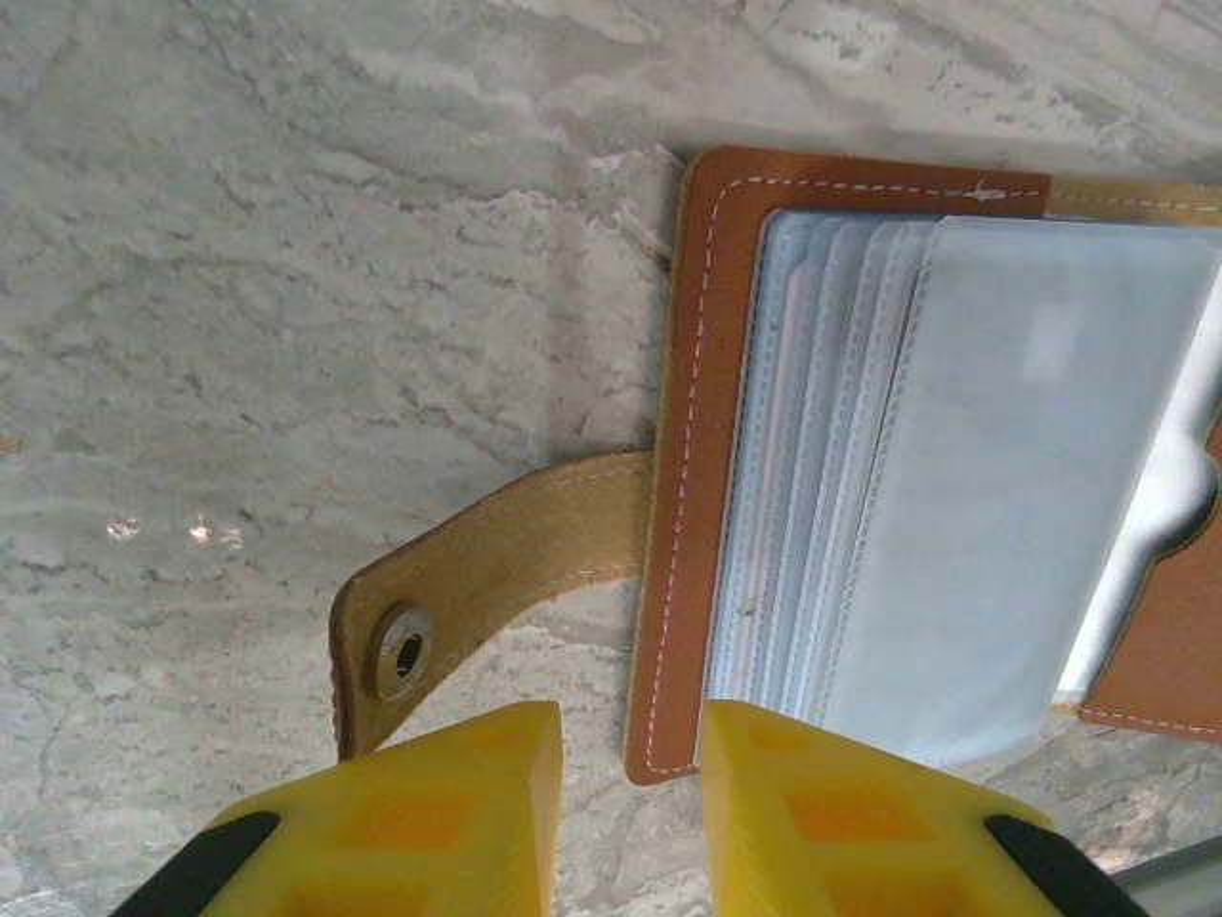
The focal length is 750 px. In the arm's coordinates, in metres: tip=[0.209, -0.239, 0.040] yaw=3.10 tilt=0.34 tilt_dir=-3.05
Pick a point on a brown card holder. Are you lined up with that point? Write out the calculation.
Brown card holder: pixel (613, 516)
Where the gripper would land: (570, 615)
Error right in the picture ≈ 0.006 m
Error up in the picture ≈ 0.018 m
Picture right, in the arm's axes = (cos(yaw), sin(yaw)) = (cos(3.10), sin(3.10)) = (-0.999, 0.042)
Picture up, in the arm's axes = (-sin(yaw), cos(yaw)) = (-0.042, -0.999)
Move = error right · picture right + error up · picture up = 0.006 · (-0.999, 0.042) + 0.018 · (-0.042, -0.999) = (-0.007, -0.018) m
New position = tip + move = (0.209, -0.239) + (-0.007, -0.018) = (0.202, -0.257) m
Distance to move = √((-0.007)² + (-0.018)²) = 0.019 m
Lined up (within 0.02 m)? 0.019 < 0.02, so yes
